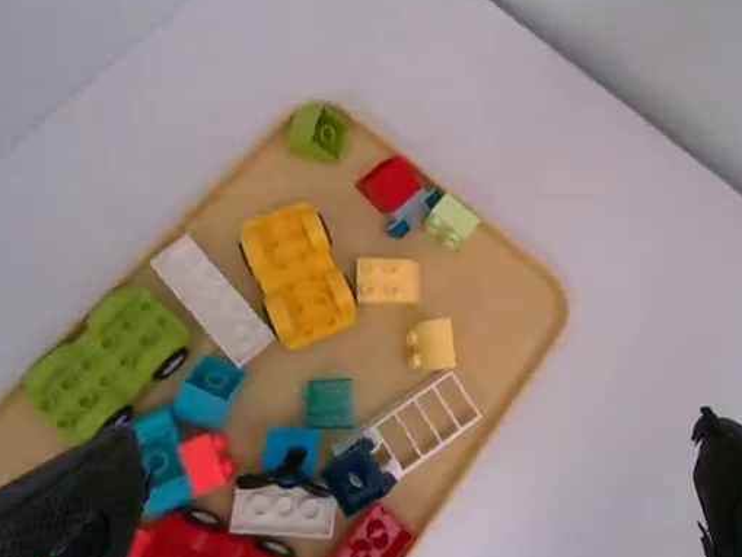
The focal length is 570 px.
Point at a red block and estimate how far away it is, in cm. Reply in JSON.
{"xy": [392, 182], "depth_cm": 41.9}
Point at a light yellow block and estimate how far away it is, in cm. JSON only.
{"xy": [388, 280], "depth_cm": 40.5}
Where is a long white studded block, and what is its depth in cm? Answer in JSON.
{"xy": [197, 283], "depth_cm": 39.0}
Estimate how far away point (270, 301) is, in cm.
38.0
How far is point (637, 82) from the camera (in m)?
0.507
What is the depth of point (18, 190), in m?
0.404
